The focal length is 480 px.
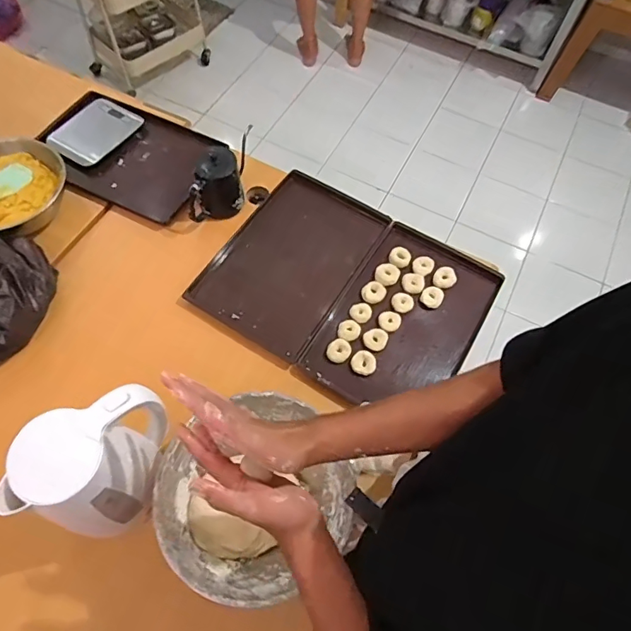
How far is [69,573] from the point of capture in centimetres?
66.4

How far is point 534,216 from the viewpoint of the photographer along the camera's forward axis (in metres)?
1.938

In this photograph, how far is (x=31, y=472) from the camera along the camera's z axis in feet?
1.733

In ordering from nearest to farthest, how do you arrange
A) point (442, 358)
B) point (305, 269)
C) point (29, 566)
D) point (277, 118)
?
point (29, 566) < point (442, 358) < point (305, 269) < point (277, 118)

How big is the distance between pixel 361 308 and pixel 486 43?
192.7cm

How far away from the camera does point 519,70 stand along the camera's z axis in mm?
2267

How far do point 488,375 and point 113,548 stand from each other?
57.2 cm

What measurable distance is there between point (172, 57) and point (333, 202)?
1.513m

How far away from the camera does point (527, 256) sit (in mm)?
1844

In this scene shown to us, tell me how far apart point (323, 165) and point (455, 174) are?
1.827 ft

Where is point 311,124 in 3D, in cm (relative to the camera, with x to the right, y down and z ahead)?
(-1.8, -84.1, 210.7)

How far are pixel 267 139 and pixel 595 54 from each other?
1635mm

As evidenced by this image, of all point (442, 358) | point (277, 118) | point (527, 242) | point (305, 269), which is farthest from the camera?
point (277, 118)

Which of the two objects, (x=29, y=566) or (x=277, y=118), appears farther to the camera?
(x=277, y=118)

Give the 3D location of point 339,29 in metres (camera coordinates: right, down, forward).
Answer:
(0.114, -1.336, 2.237)

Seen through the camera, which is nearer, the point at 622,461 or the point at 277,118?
the point at 622,461

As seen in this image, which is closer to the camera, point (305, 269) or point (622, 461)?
point (622, 461)

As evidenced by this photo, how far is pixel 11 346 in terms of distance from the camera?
753 mm

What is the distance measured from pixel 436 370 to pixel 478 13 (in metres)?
2.014

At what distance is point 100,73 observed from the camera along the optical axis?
2.012 metres

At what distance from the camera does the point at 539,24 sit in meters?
2.093

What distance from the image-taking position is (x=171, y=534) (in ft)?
2.051

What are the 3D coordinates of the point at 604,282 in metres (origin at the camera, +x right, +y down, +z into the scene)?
(1.102, -0.126, 1.825)
